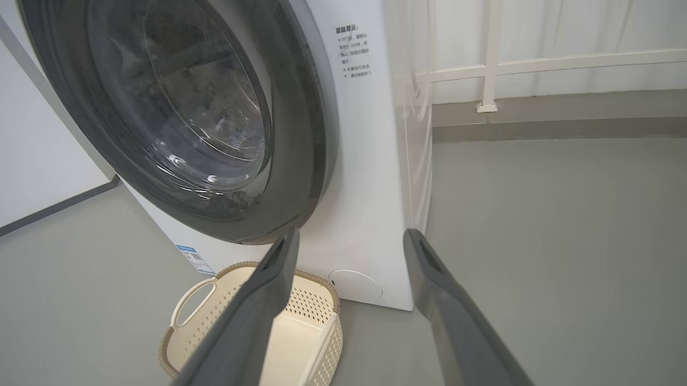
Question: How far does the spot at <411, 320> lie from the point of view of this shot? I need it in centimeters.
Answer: Depth: 49 centimeters.

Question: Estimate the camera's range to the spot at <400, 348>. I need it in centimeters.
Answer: Roughly 45 centimeters.

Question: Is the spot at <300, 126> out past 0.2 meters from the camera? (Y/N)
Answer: Y

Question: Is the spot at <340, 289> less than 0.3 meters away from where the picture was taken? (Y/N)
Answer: N

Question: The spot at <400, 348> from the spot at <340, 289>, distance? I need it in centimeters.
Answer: Just about 15 centimeters.

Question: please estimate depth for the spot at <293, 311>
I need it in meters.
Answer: The camera is 0.55 meters from the spot at <293, 311>.

